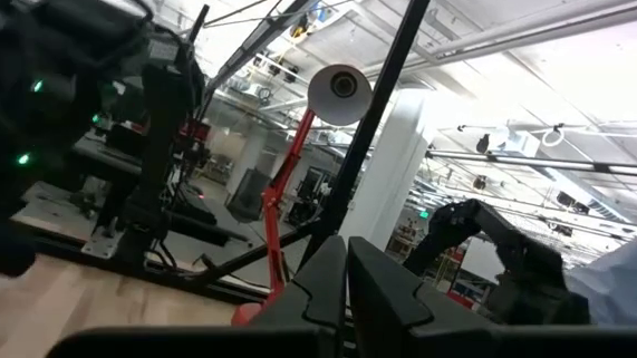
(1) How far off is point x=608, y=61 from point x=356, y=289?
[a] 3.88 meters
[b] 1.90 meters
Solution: a
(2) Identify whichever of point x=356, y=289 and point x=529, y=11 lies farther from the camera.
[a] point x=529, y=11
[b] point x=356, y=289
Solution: a
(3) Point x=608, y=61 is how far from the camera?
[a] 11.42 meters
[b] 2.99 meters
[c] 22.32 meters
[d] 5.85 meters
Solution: b
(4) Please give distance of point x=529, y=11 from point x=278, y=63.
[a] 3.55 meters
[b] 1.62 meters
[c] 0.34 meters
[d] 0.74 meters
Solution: a
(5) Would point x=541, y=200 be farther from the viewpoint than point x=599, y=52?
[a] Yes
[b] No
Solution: a
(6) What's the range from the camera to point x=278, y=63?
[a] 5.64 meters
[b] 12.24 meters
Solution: a
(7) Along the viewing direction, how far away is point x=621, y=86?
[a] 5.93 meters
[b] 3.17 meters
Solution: b
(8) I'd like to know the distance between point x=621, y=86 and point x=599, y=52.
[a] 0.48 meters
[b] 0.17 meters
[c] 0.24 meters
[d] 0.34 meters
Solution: a
